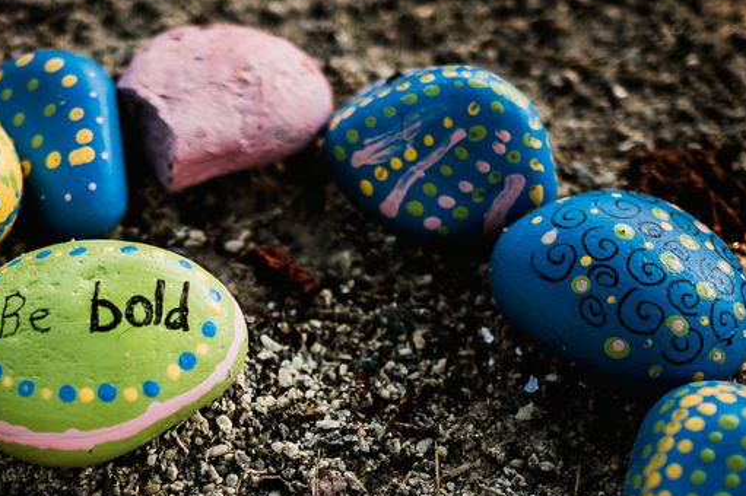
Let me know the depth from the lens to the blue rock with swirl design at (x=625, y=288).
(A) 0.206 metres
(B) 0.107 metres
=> A
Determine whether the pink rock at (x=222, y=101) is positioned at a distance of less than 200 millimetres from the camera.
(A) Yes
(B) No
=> B
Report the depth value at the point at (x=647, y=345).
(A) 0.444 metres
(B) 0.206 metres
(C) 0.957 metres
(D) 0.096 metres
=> B
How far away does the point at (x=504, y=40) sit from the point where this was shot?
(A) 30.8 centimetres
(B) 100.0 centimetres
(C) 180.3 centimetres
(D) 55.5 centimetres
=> A
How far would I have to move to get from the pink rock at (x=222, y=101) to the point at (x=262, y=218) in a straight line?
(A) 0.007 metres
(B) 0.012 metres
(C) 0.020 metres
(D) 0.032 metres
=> D
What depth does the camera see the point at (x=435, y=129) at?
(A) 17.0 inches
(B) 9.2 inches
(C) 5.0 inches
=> B
